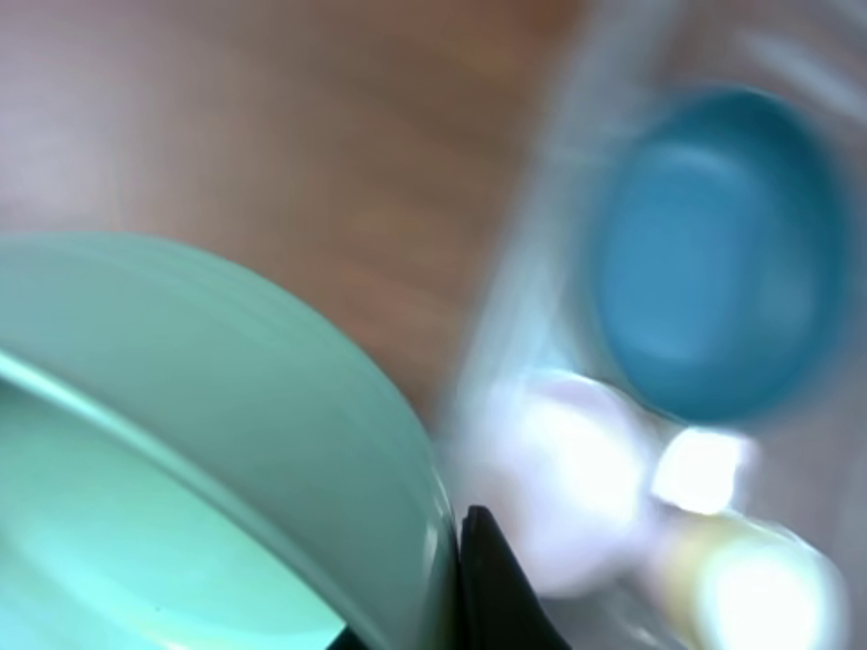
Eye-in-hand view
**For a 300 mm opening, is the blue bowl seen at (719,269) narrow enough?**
yes

